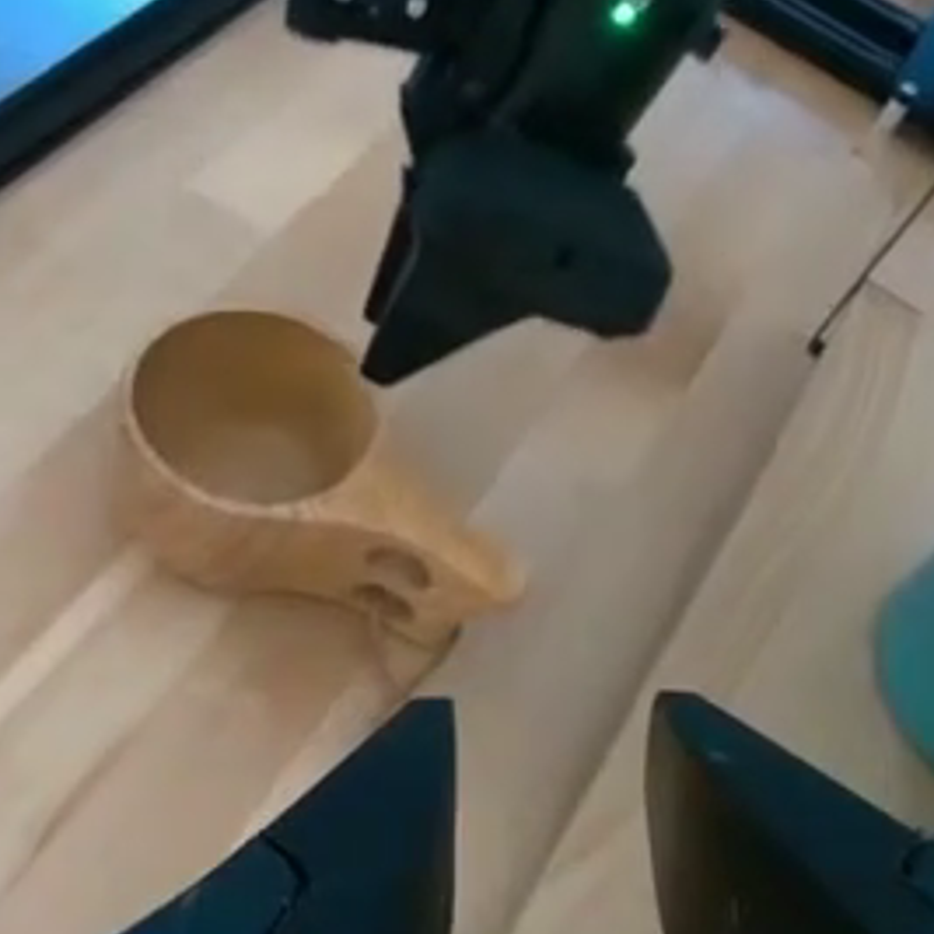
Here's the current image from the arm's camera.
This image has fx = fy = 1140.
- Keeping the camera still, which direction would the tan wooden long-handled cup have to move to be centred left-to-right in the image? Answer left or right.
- right
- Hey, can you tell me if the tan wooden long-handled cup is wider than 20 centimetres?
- no
